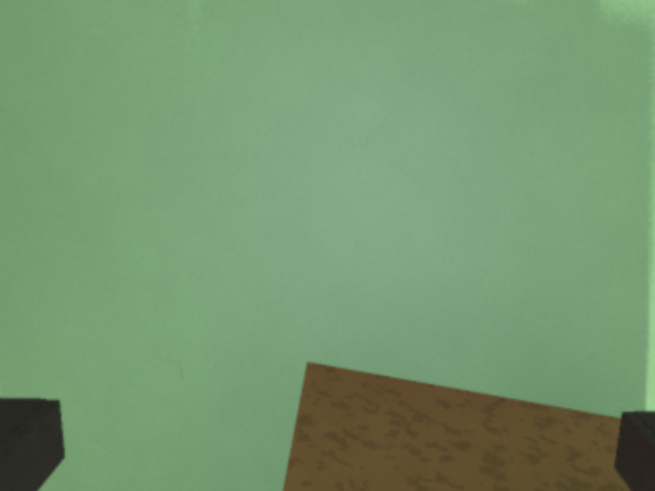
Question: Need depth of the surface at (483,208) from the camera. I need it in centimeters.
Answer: 14.9 cm.

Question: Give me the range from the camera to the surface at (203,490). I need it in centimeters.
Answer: 16.9 cm.

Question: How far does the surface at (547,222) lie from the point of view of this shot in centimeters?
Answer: 14.9 cm.

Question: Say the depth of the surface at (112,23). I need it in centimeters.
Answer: 14.4 cm.

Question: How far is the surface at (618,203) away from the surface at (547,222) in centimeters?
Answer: 1.6 cm.

